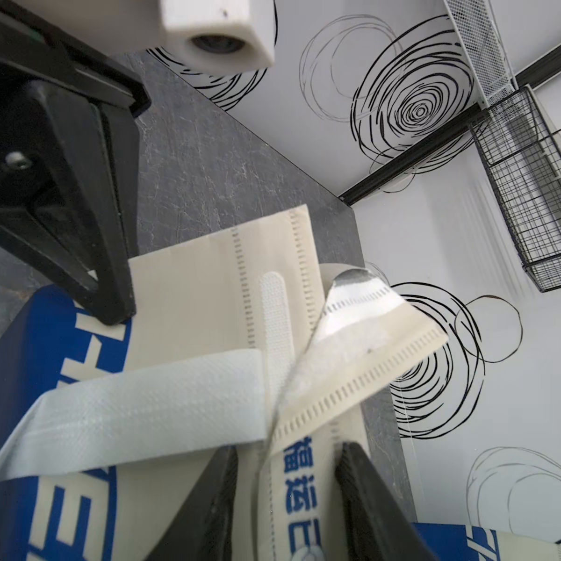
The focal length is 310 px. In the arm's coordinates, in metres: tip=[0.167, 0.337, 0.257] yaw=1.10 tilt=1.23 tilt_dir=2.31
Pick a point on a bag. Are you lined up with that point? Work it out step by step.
Bag: at (190, 292)
Going straight down, the gripper lands at: (291, 458)
Error right in the picture ≈ -0.033 m
Error up in the picture ≈ 0.053 m
Picture right, in the arm's axes = (cos(yaw), sin(yaw)) = (cos(1.10), sin(1.10)) = (0.454, 0.891)
Picture up, in the arm's axes = (-sin(yaw), cos(yaw)) = (-0.891, 0.454)
Move = error right × picture right + error up × picture up = -0.033 × (0.454, 0.891) + 0.053 × (-0.891, 0.454) = (-0.062, -0.005) m
Goal = tip + move = (0.167, 0.337) + (-0.062, -0.005) = (0.105, 0.332) m
Distance to move = √((-0.062)² + (-0.005)²) = 0.062 m
Lined up (within 0.02 m)? 0.062 ≥ 0.02, so no
